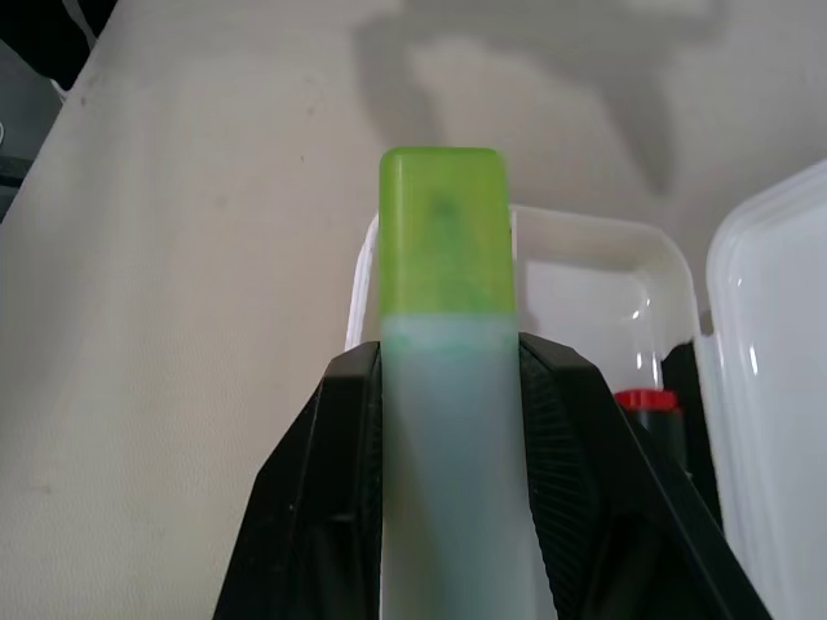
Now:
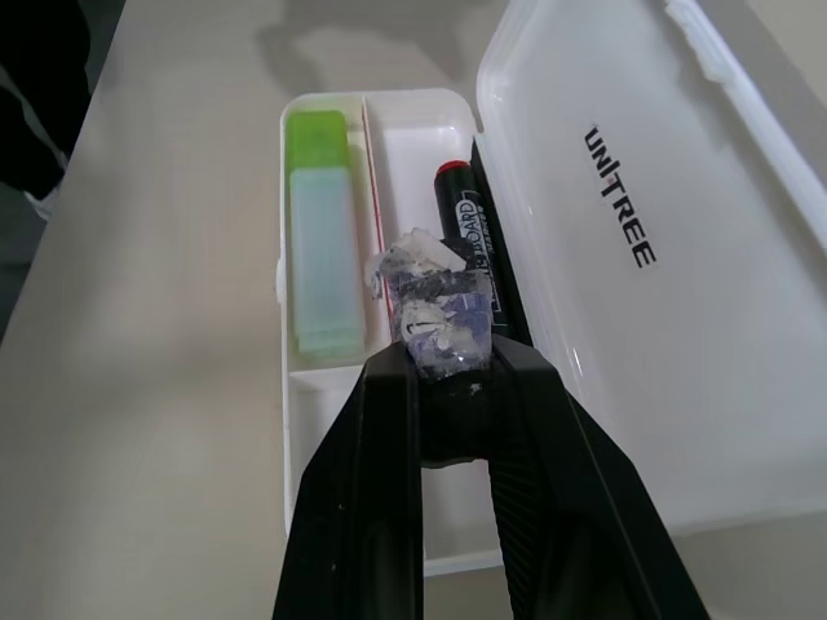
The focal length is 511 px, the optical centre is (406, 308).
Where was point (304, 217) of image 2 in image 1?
hidden
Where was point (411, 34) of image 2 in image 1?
[585, 75]
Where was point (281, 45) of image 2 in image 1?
[389, 58]
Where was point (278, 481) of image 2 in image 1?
out of view
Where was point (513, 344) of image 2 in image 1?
on the gripper
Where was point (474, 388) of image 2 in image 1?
moved
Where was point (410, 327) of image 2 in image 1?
moved
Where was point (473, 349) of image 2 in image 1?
moved
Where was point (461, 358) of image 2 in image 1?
moved
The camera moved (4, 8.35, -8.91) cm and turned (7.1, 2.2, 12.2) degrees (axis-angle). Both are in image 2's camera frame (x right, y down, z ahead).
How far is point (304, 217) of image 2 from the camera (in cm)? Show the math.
Match in image 1: hidden, so can't triangulate
Estimated depth ≈ 20.0 cm
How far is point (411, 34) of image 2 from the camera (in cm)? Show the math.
Match in image 1: (585, 75)
Lens distortion: small
With the camera's turn undone = (585, 75) rotated by (-7.1, -2.2, -12.2) degrees = (512, 121)
Parallax in x = 512 − 411 = 101 px
Pixels from centre = 512 − 406 = 106 px
Depth = (focal length × move right − pixels from centre × move ahead) / parallax = (511 × 4 − 106 × (-8.91)) / 101 = (2044 − (-944.46)) / 101 = 2988.46 / 101 = 29.6 cm
